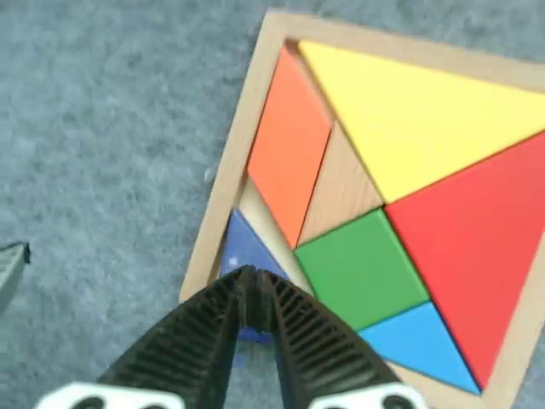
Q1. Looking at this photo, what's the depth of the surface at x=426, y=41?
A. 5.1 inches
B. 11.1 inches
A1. A

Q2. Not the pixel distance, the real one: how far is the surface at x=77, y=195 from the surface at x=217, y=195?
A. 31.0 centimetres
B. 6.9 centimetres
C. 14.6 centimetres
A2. B

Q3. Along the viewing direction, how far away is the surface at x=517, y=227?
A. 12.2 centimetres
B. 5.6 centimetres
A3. A

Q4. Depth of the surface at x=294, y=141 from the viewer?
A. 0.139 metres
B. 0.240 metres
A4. A

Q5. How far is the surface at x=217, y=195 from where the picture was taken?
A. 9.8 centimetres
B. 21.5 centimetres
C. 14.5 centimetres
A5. C

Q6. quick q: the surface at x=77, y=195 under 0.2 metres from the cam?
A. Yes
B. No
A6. A

